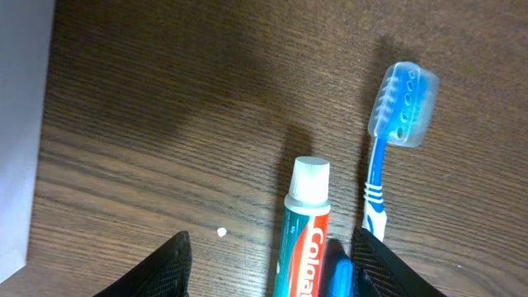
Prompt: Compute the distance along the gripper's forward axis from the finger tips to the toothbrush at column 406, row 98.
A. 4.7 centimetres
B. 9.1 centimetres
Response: A

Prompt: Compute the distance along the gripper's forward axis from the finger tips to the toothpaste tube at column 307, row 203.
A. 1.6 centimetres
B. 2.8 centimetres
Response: B

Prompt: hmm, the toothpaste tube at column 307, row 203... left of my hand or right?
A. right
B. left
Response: A

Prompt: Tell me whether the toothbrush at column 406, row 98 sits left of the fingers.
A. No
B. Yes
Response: A

